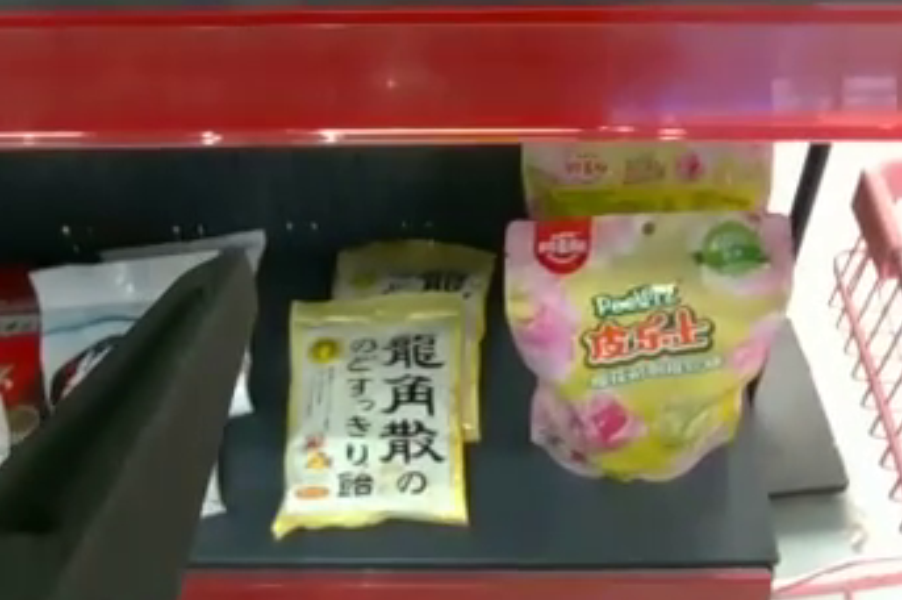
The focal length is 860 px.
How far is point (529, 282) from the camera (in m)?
0.522
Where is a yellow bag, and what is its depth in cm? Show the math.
Position in the image: (374, 459)
Edges: (288, 416), (459, 413)
Size in the image = √((459 − 288)² + (416 − 413)²) = 171 px
Actual size ≈ 12.6 cm
Depth = focal length × actual size ÷ size in the image = 860 × 12.6 ÷ 171 = 63.4 cm
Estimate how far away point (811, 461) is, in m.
1.164
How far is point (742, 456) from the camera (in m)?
0.640
